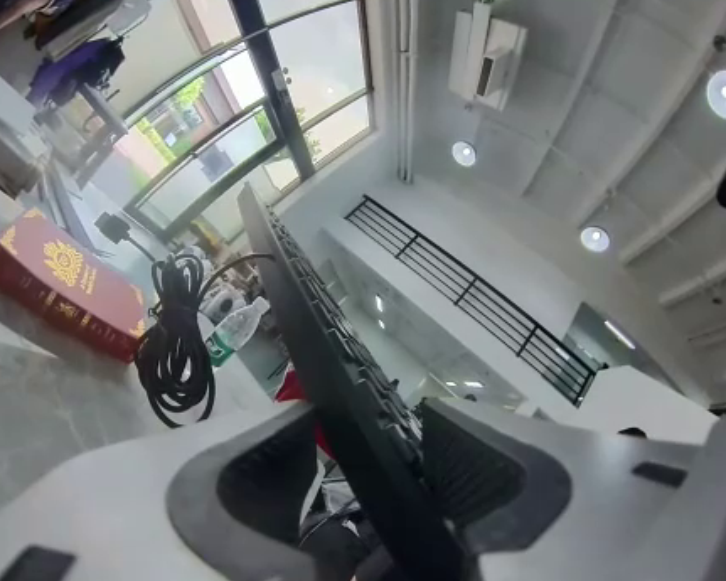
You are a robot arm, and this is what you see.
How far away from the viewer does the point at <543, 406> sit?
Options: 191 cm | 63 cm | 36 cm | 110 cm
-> 191 cm
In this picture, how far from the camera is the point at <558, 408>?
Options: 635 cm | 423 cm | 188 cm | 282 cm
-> 188 cm
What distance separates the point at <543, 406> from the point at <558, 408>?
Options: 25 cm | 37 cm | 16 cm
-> 16 cm
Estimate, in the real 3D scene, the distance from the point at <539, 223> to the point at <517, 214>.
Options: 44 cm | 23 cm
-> 23 cm
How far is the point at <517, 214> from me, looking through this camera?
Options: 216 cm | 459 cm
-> 216 cm
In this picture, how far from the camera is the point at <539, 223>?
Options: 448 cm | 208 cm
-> 208 cm
